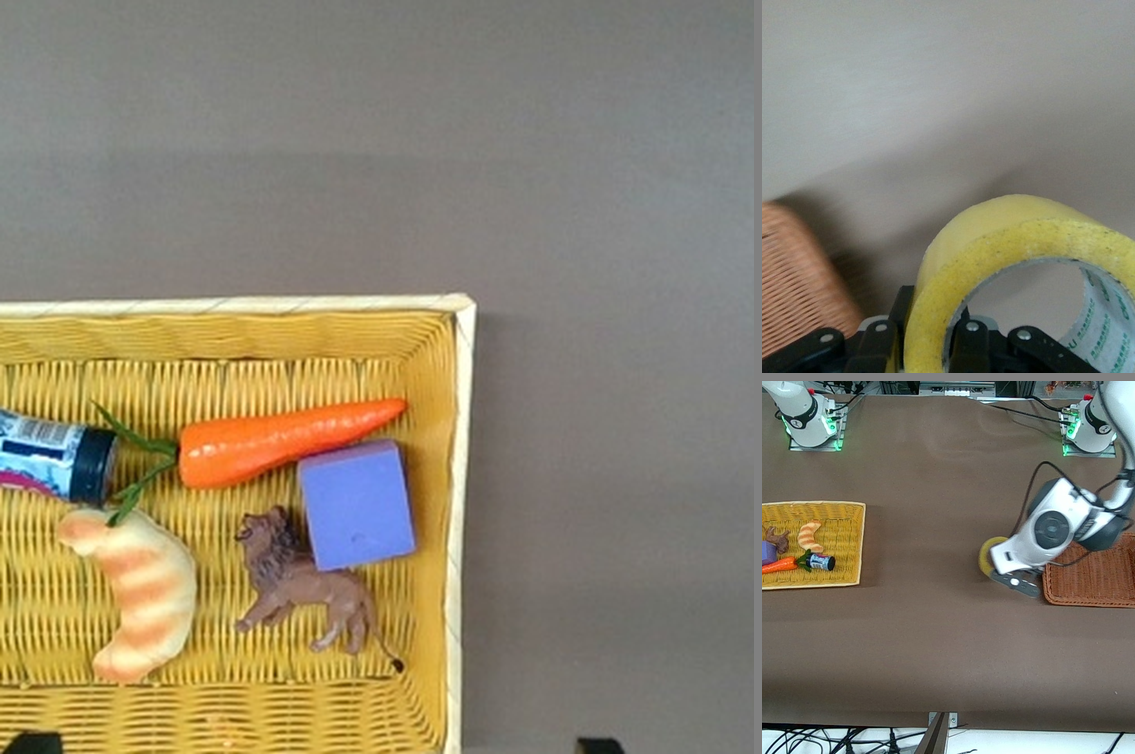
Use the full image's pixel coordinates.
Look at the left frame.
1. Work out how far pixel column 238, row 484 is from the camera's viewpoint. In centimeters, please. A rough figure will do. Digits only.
55
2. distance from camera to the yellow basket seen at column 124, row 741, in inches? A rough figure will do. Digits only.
21
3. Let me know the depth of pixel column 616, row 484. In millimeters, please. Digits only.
567
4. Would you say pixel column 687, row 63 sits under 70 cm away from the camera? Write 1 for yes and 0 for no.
1
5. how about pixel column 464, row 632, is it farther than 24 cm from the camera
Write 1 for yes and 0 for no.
1
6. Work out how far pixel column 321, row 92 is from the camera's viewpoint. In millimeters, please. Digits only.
535
